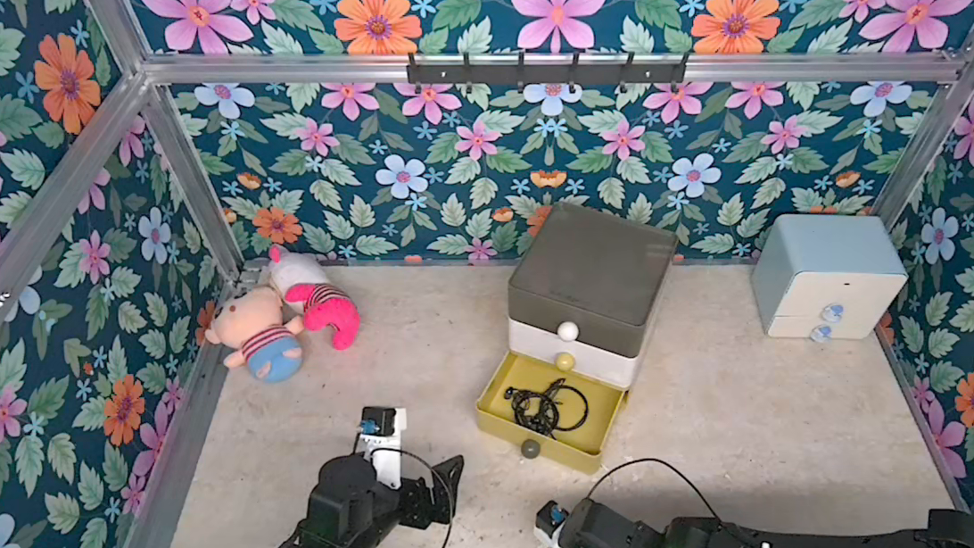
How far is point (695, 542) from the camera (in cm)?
61.0
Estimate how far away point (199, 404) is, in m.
1.072
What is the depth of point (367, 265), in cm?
125.1
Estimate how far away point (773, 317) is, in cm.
107.9
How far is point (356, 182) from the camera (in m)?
1.124
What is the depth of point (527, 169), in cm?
111.8
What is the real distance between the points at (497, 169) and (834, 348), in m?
0.646
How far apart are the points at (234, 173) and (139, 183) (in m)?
0.158
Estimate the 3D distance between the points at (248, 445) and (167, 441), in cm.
16.4
